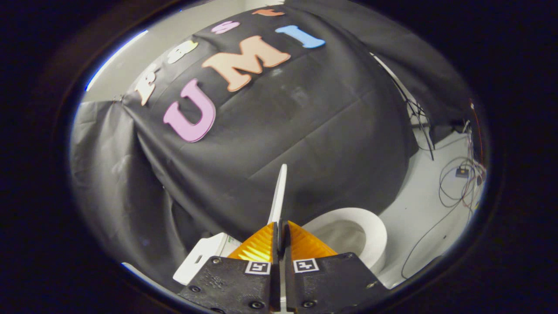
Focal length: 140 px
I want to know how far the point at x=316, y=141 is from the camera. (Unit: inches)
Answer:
Depth: 20.5 in.
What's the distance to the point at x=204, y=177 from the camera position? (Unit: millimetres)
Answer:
Roughly 567 mm from the viewpoint.
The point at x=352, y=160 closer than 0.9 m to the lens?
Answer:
yes
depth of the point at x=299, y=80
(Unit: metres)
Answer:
0.484 m.
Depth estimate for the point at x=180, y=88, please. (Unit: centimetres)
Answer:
I'd estimate 50.7 cm.
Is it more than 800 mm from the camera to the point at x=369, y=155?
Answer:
no
